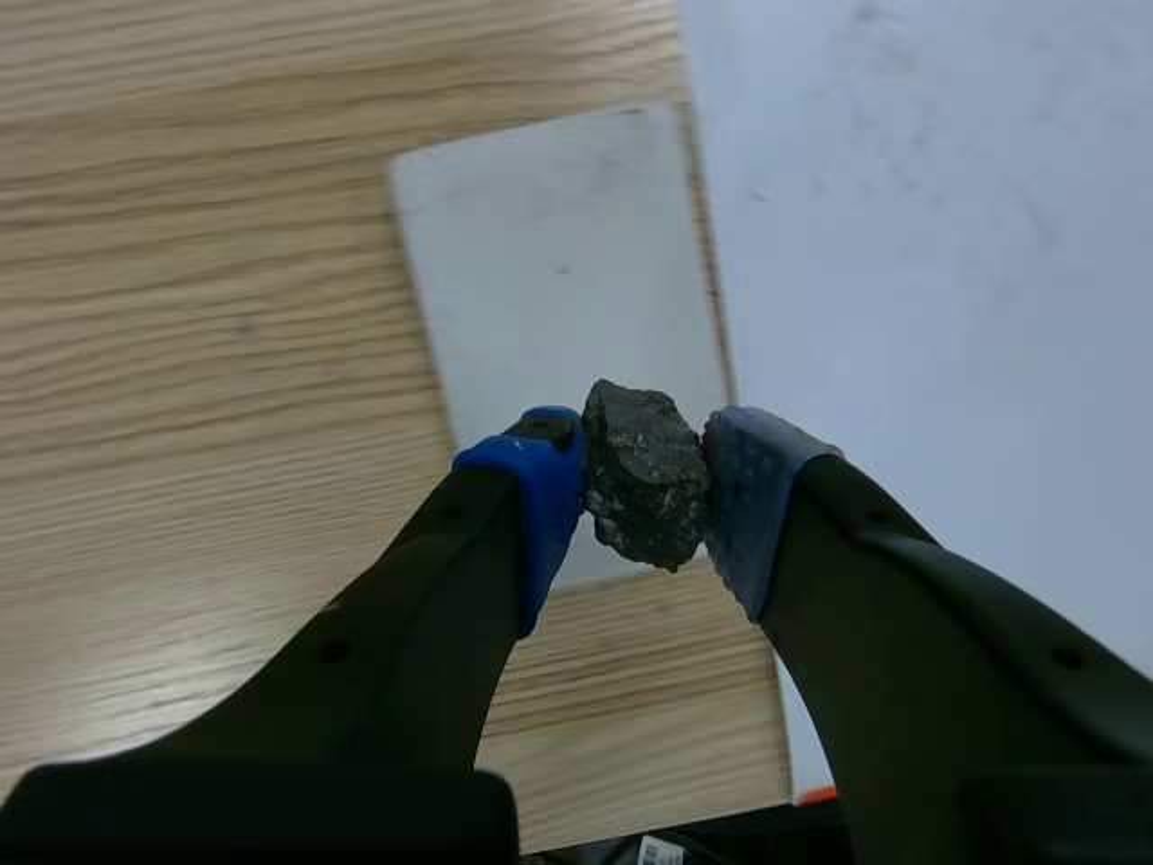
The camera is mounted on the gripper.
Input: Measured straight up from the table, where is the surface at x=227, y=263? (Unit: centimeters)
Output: Around 0.0 cm
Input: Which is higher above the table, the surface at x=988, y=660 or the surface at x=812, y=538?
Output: The surface at x=988, y=660
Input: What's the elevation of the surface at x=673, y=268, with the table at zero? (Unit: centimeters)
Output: Around 0.0 cm
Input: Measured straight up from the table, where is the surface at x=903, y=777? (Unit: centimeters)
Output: Around 9.0 cm
